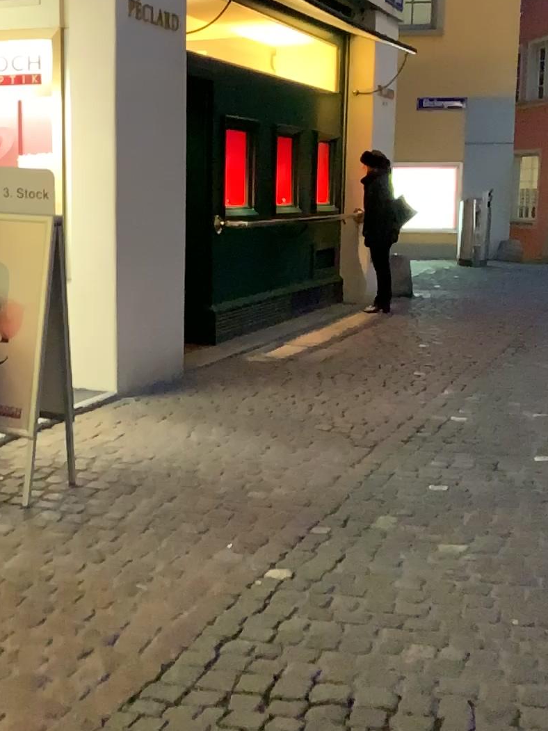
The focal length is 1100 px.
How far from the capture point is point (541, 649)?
311 cm

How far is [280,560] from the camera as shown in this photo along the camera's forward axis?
388 centimetres

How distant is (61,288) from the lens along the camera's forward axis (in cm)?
449

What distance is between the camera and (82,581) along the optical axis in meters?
3.60

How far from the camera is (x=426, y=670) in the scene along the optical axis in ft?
9.82

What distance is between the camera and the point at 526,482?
4.74 metres

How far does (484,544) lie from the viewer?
3984mm

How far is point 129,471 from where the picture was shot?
16.0ft

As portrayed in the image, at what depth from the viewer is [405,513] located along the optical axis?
4379mm
